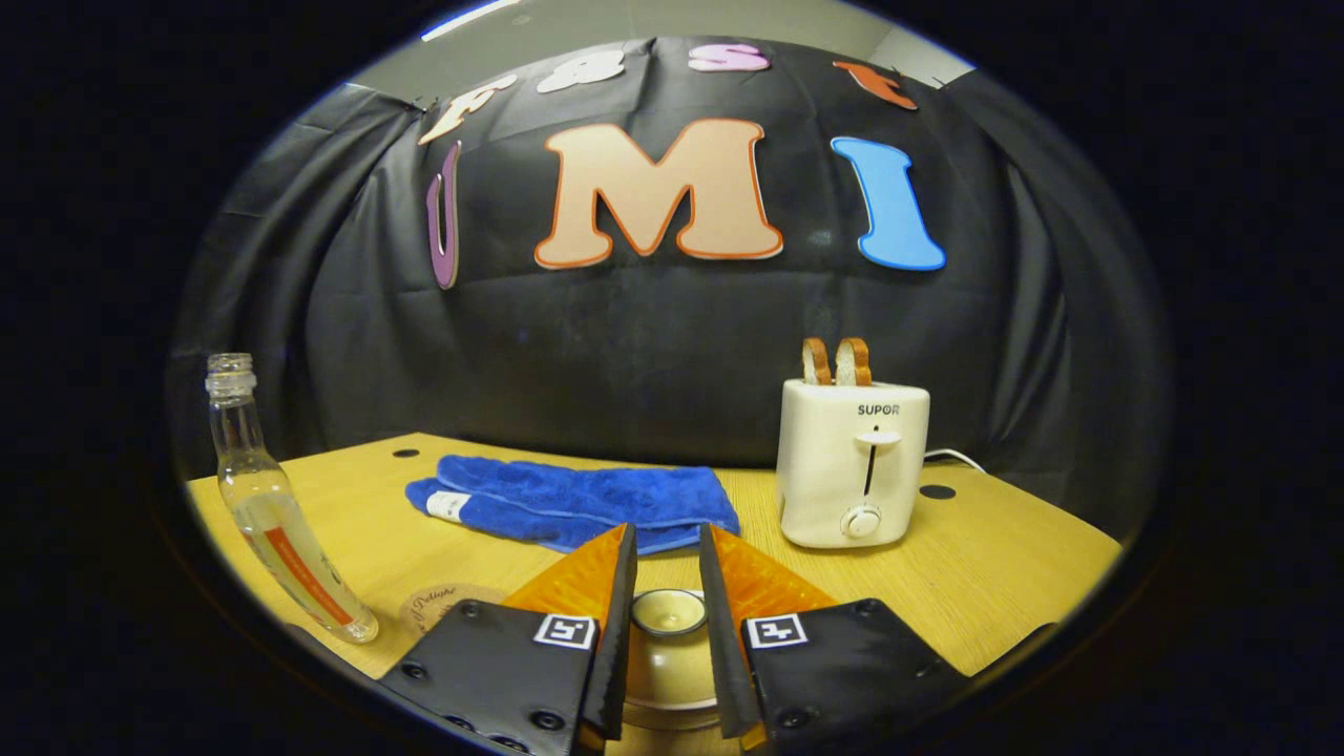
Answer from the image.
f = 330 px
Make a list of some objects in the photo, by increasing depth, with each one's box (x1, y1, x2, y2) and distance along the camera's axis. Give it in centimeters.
1. white toaster: [776, 379, 930, 548], 23.6 cm
2. bread slice: [802, 338, 832, 385], 32.0 cm
3. bread slice: [836, 338, 872, 386], 32.3 cm
4. blue letter I: [831, 136, 946, 271], 38.5 cm
5. orange letter M: [534, 119, 782, 269], 40.5 cm

